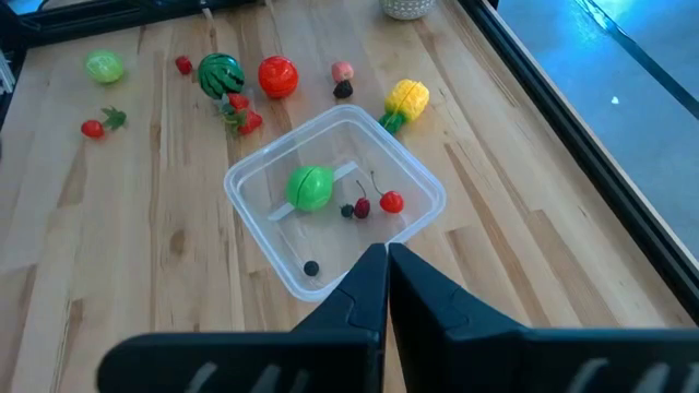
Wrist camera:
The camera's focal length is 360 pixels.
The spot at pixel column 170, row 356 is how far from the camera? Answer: ~3.5cm.
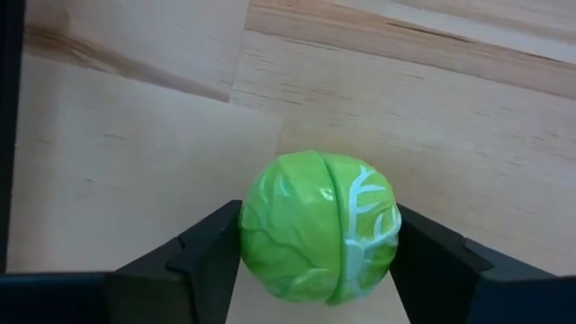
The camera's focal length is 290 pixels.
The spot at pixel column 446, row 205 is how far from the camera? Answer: ~12.1cm.
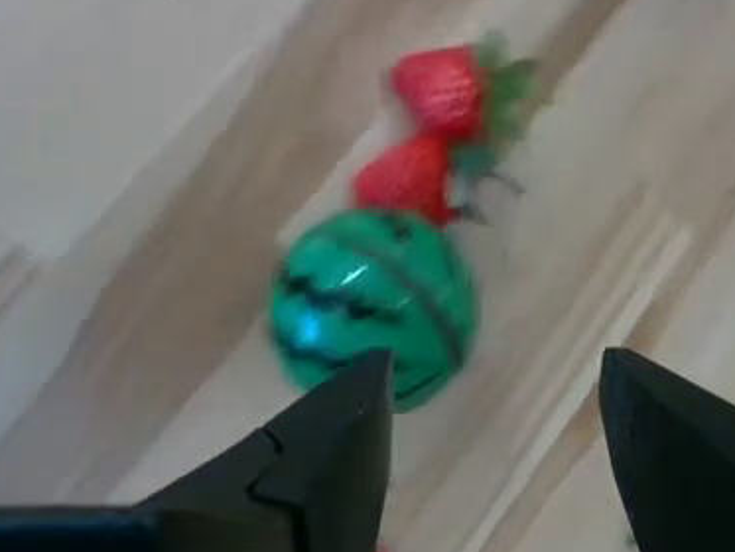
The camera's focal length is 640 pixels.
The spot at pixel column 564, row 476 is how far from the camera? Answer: ~24.7cm.
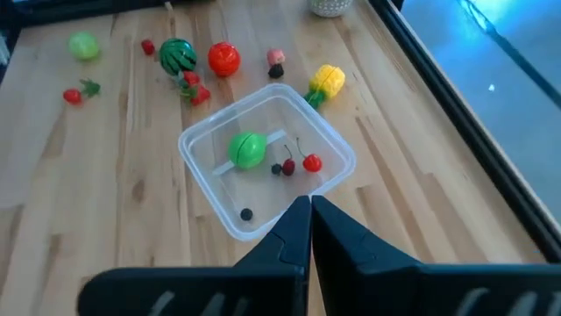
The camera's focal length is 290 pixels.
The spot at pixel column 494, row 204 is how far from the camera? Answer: ~36.9cm.
